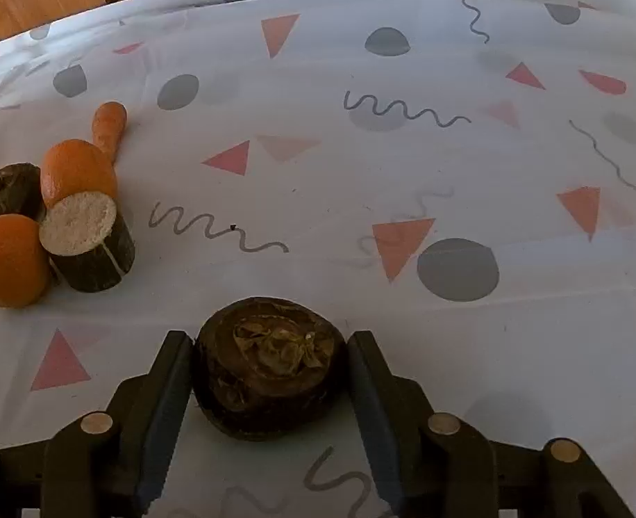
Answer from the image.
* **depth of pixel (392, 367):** 127 millimeters
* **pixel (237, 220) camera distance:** 173 millimeters
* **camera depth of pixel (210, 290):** 152 millimeters
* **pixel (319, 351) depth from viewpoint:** 110 millimeters
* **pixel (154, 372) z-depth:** 95 millimeters
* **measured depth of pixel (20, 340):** 140 millimeters
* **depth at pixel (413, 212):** 167 millimeters
